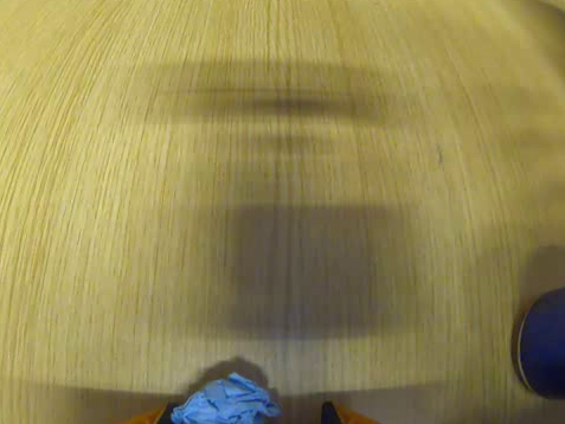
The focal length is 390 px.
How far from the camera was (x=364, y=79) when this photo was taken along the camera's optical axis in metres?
0.217

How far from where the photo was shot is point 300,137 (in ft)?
0.639

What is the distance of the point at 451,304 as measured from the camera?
0.169 meters

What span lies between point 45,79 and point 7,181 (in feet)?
0.280

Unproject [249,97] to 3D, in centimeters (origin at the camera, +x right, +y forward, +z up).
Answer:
(-1.7, 20.3, 7.3)

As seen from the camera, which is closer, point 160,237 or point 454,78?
point 160,237

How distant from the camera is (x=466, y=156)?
20.4 centimetres

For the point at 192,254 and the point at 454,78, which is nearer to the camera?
the point at 192,254

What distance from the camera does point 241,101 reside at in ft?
0.661

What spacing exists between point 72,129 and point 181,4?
14.0cm

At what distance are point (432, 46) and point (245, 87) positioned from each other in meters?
0.150

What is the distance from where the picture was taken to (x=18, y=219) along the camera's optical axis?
0.163 m

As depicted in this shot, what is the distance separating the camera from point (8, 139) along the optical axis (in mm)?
181

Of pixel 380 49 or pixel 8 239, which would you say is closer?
pixel 8 239

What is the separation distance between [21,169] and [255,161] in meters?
0.130

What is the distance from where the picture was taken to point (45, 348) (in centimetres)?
14.1

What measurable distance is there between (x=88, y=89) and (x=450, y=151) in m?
0.217

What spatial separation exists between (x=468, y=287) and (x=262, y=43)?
0.663 ft

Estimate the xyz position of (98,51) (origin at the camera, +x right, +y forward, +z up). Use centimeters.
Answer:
(-11.8, 21.2, 12.6)

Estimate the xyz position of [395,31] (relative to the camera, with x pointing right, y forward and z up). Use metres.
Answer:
(0.084, 0.243, 0.154)

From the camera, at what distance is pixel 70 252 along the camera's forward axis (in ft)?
0.524
